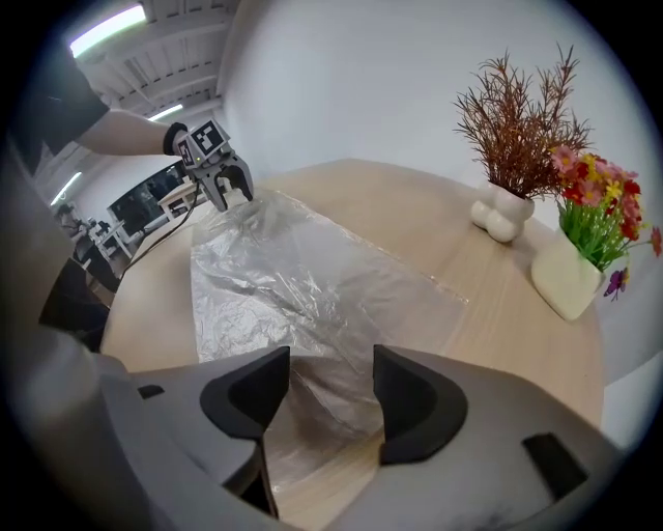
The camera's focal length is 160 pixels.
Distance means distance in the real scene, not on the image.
Question: How far do you reckon the point at (405, 204) is from the point at (327, 146)? Tell me briefly.
Answer: It comes to 92.2 cm.

Question: Which is at a greater distance from the camera, the point at (327, 146) or the point at (413, 183)? Tell me briefly.
Answer: The point at (327, 146) is deeper.

Question: Which would the camera see as farther away: the point at (405, 204) or the point at (358, 278)? Tell me briefly.
Answer: The point at (405, 204) is further away.

